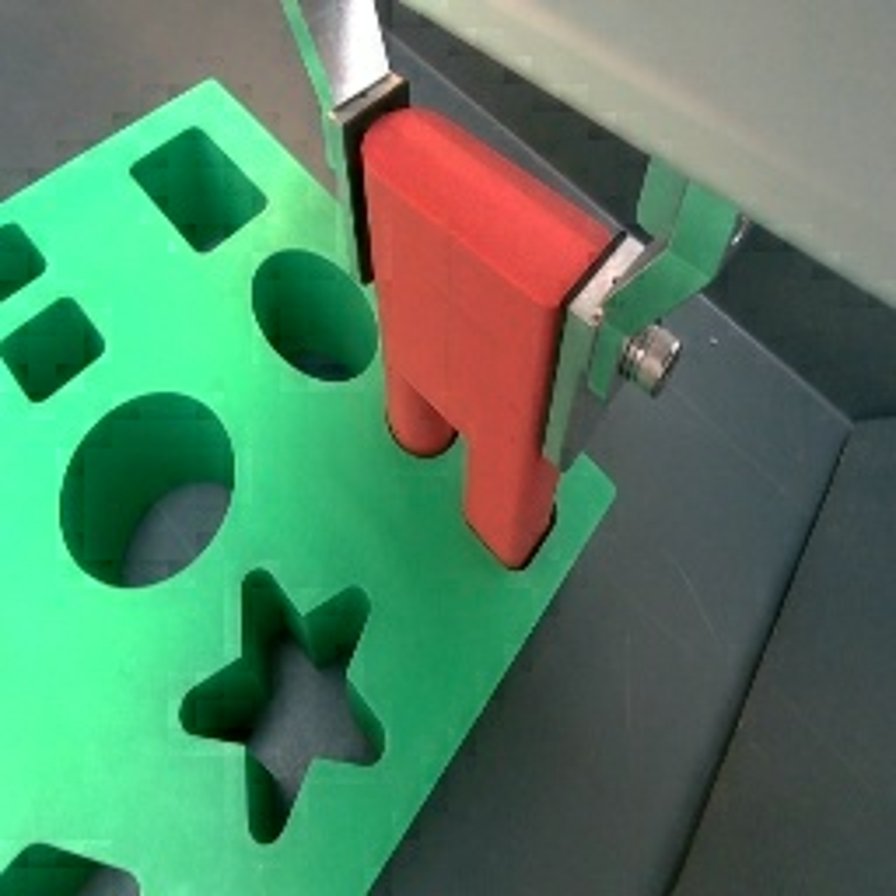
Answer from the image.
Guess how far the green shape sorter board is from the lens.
205 mm
